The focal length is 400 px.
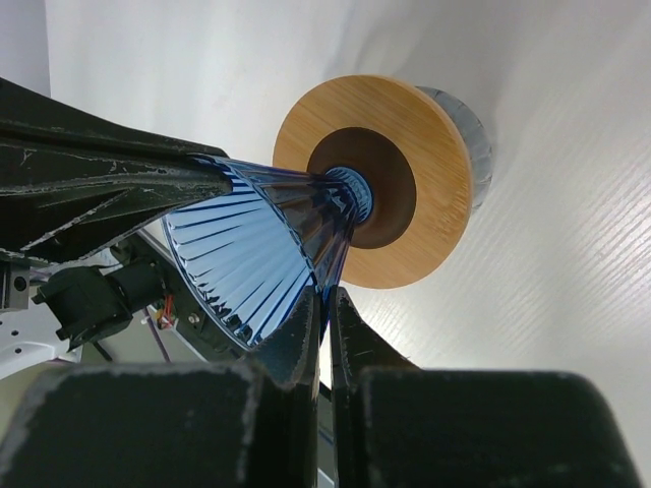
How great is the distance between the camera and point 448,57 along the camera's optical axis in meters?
0.28

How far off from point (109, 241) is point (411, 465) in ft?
0.58

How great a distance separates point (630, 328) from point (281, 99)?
0.33 meters

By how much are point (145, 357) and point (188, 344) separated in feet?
0.49

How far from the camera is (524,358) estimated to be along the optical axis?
315mm

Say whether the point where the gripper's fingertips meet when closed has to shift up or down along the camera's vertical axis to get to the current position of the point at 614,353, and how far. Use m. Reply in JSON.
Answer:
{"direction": "down", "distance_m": 0.059}

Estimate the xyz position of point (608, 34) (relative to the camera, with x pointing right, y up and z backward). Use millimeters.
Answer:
(160, 122, -225)

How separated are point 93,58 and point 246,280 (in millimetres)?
448

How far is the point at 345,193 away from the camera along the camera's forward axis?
213 mm

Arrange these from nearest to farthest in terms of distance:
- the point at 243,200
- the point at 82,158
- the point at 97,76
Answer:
the point at 82,158, the point at 243,200, the point at 97,76

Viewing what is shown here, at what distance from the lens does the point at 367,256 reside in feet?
0.79

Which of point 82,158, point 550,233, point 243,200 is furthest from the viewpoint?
point 550,233

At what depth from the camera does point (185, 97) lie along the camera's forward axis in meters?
0.42

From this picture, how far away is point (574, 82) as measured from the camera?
0.24 m

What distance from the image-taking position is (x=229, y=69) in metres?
0.38

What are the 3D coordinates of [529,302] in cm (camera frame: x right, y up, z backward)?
(15.0, -4.3, -29.8)

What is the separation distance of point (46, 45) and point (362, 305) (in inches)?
21.45

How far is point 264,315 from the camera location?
0.20 meters

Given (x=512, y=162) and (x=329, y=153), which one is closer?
(x=329, y=153)

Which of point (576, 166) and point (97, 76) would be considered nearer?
point (576, 166)

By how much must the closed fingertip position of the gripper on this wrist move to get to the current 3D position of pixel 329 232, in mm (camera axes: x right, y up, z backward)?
(1, 23, -25)

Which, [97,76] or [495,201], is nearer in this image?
[495,201]

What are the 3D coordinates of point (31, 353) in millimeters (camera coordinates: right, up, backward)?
(-309, -111, -406)

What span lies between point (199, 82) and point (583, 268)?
0.38 meters

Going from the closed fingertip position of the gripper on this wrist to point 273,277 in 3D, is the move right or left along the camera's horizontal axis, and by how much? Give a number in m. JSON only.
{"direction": "left", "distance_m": 0.028}

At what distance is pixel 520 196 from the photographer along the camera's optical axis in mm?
279

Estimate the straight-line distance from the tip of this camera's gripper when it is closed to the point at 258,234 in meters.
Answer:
0.07
